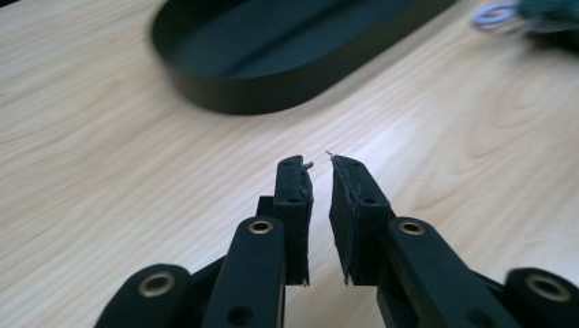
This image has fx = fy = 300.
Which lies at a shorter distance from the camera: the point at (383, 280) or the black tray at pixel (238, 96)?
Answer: point at (383, 280)
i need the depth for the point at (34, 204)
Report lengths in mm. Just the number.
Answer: 172
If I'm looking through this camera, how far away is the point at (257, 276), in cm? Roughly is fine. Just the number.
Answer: 6
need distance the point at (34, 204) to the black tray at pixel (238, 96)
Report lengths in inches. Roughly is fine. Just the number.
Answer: 5
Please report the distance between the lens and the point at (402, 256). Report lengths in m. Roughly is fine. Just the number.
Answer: 0.06
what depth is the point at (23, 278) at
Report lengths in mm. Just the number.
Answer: 147
